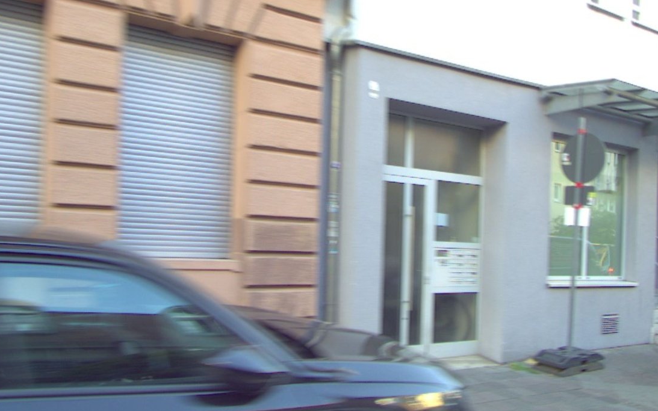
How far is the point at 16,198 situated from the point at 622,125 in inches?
334

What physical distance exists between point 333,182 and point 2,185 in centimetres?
328

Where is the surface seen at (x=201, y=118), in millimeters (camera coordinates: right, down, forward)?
(-1277, -830, 5884)

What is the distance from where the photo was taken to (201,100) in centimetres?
587

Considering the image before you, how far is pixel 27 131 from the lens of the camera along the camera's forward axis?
4.95 meters

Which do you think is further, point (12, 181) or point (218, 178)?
point (218, 178)

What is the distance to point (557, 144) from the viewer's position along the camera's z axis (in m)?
9.02

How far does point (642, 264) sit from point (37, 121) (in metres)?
8.95

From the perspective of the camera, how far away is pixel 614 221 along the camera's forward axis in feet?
31.7

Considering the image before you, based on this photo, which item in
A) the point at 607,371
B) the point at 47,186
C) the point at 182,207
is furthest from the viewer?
the point at 607,371

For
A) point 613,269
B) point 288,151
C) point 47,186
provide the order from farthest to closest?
point 613,269, point 288,151, point 47,186

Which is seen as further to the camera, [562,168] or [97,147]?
[562,168]

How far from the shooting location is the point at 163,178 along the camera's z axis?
5628mm

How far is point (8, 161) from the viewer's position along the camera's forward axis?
4.86 m

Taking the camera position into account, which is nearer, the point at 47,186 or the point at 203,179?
the point at 47,186

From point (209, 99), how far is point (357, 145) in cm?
163

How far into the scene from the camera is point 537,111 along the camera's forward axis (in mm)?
8193

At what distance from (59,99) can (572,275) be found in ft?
23.8

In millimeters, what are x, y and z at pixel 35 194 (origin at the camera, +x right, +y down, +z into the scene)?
(-2540, -100, 4974)

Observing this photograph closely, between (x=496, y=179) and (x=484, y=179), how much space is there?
0.20 metres

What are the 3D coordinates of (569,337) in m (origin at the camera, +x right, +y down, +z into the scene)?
(3.39, 1.81, 8.55)

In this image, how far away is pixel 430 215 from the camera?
24.8 ft

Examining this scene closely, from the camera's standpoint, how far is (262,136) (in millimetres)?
5876
